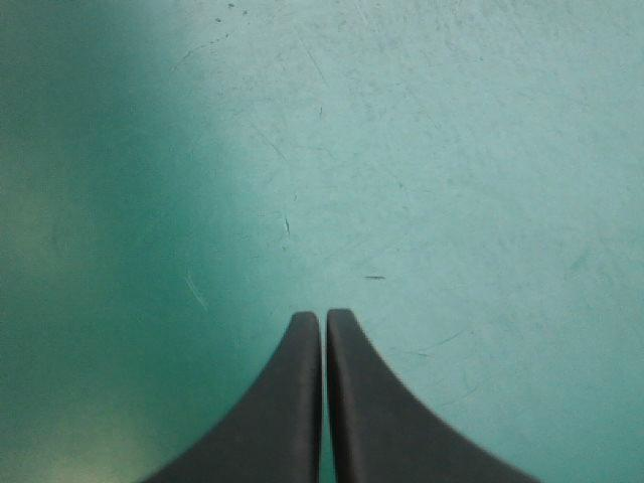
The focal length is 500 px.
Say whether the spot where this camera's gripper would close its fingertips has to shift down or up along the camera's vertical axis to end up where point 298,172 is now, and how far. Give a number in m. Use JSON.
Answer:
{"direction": "up", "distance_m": 0.055}

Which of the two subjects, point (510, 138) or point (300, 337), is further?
point (510, 138)

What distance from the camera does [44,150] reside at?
263 mm

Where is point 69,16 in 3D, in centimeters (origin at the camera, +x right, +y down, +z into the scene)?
(-14.4, -11.6, 29.2)

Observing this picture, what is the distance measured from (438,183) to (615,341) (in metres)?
0.109

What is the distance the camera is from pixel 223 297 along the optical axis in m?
0.237

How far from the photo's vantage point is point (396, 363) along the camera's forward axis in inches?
8.95

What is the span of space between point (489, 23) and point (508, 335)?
17.8cm

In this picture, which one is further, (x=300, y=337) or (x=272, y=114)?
(x=272, y=114)

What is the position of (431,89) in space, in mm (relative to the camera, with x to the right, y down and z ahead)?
(63, -71, 276)

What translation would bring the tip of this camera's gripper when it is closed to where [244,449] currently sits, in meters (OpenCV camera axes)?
(-0.011, -0.001, -0.055)

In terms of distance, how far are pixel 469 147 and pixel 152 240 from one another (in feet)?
0.558

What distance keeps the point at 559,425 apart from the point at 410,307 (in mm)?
80

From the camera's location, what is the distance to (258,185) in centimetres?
25.7

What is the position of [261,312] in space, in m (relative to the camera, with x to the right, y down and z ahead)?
(-0.027, 0.045, 0.234)

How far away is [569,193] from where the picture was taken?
0.839 feet

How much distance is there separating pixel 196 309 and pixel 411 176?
12.6 centimetres

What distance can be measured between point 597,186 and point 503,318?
87 mm

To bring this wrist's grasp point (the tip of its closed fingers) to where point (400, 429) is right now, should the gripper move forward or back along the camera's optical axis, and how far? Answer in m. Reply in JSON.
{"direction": "back", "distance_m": 0.050}

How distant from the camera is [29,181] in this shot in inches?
10.10

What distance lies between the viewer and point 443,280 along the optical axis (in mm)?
240

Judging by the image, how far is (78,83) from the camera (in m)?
0.277

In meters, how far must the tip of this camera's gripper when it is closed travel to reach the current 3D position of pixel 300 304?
0.117

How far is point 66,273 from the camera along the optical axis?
0.240 m

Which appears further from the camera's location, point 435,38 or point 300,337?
point 435,38
